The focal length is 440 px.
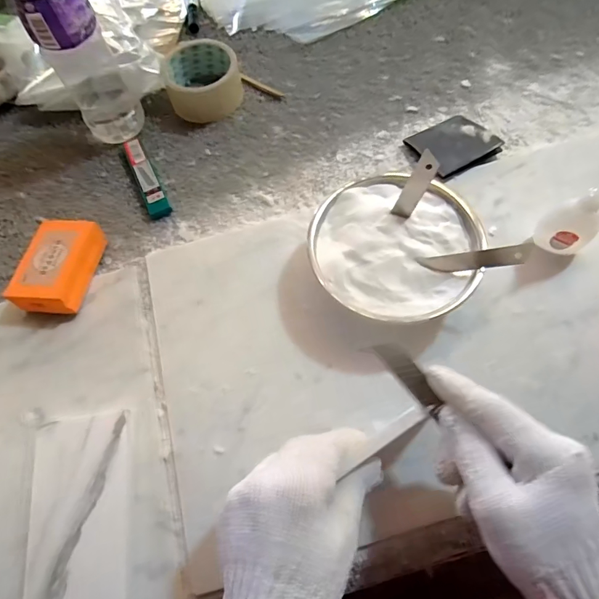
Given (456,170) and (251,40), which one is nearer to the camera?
(456,170)

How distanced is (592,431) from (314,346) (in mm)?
231

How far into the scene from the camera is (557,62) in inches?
21.41

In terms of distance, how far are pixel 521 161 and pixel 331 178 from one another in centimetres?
20.4

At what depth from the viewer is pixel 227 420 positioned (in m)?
0.37

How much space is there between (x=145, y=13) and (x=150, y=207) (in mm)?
333

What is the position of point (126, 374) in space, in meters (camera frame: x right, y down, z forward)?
(-0.156, 0.068, 0.396)

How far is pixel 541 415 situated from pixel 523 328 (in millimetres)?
77

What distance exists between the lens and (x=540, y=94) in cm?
51.8

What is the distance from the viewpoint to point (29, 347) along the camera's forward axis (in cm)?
41.2

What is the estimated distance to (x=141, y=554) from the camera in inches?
13.04

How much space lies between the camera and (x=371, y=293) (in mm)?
369

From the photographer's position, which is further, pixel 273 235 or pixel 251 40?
pixel 251 40

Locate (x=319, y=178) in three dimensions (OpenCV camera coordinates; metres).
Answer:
(0.022, -0.135, 0.489)

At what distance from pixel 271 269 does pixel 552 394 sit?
0.879ft

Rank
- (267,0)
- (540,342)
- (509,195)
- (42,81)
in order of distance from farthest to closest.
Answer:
1. (267,0)
2. (42,81)
3. (509,195)
4. (540,342)

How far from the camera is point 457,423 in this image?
0.27 metres

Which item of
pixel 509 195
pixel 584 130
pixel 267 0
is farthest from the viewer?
pixel 267 0

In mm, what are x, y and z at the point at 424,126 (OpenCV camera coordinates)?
(144, -201, 510)

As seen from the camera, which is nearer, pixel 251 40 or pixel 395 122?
pixel 395 122

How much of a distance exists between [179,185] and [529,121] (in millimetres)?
404

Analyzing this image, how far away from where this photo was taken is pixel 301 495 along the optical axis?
24.7 centimetres

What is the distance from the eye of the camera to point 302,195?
48.1 centimetres
